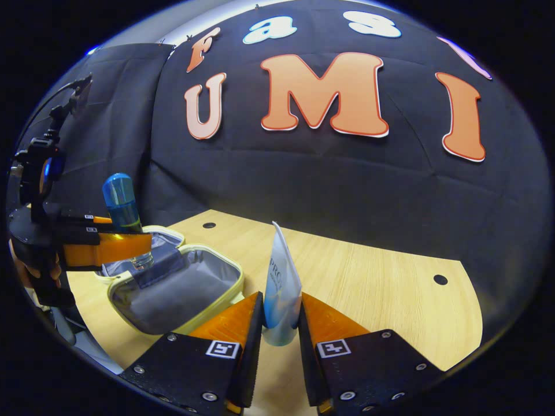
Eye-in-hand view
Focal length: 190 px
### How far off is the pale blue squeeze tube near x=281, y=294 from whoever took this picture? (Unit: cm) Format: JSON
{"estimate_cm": 10.2}

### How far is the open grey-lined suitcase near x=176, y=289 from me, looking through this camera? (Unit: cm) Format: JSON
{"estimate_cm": 34.5}

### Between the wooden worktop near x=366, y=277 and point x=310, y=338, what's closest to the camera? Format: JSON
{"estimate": "point x=310, y=338"}

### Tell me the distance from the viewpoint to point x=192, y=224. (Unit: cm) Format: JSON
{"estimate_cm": 71.1}

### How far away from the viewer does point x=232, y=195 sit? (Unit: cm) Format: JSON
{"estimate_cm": 72.2}

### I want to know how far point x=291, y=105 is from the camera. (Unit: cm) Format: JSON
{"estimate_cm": 45.5}

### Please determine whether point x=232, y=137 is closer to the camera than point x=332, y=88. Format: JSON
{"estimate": false}

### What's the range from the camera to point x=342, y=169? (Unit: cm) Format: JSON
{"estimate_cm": 48.3}

